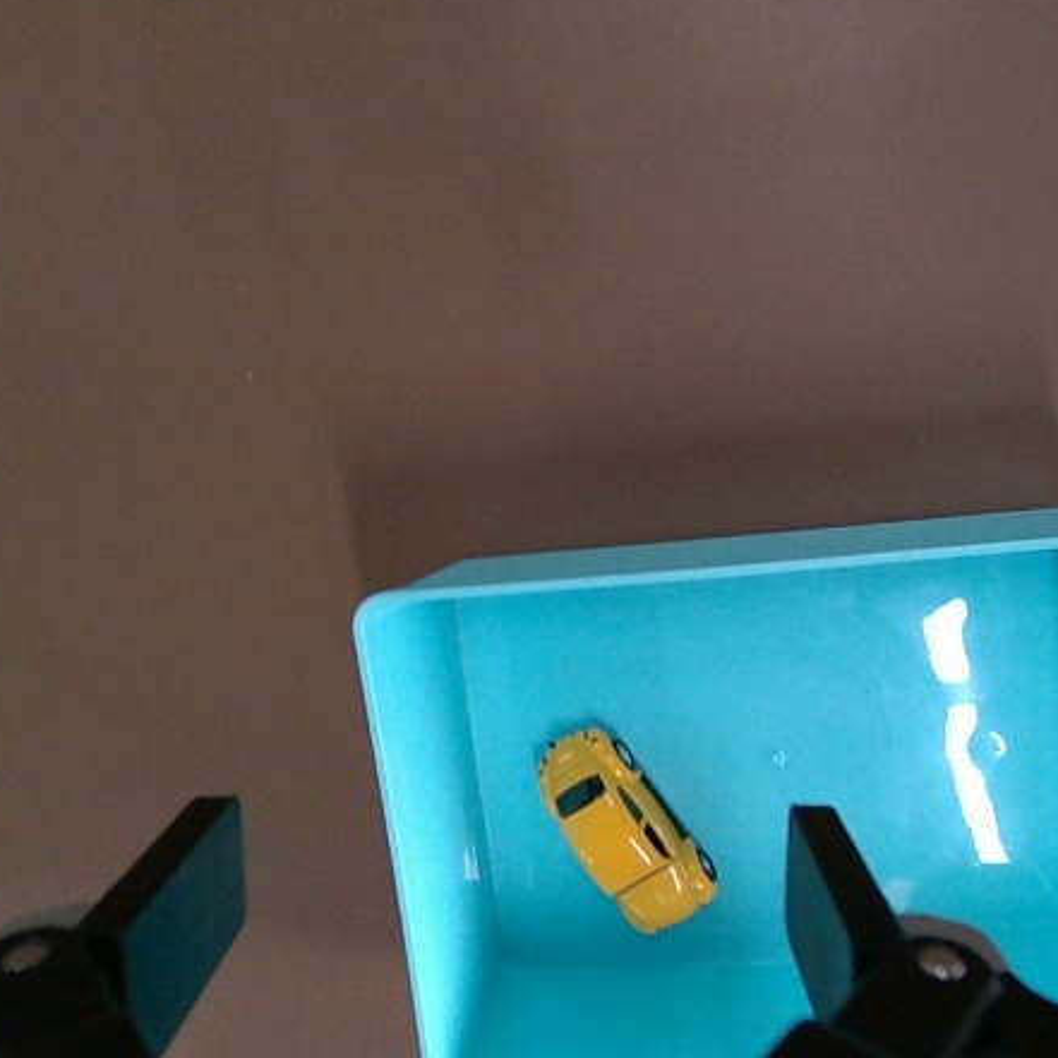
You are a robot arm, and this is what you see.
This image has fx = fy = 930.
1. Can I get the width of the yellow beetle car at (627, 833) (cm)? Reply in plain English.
From the image, the width of the yellow beetle car at (627, 833) is estimated at 4.9 cm.
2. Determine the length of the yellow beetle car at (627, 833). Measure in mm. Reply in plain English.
In the real world, the longest dimension of the yellow beetle car at (627, 833) is about 104 mm.
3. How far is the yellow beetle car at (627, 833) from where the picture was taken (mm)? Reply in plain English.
The yellow beetle car at (627, 833) sits 435 mm from the camera.
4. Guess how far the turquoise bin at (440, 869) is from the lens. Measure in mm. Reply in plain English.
From where the picture was taken, the turquoise bin at (440, 869) is about 417 mm away.
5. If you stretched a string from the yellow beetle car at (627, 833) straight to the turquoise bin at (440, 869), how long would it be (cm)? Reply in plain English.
The distance from the yellow beetle car at (627, 833) to the turquoise bin at (440, 869) is 8.7 cm.
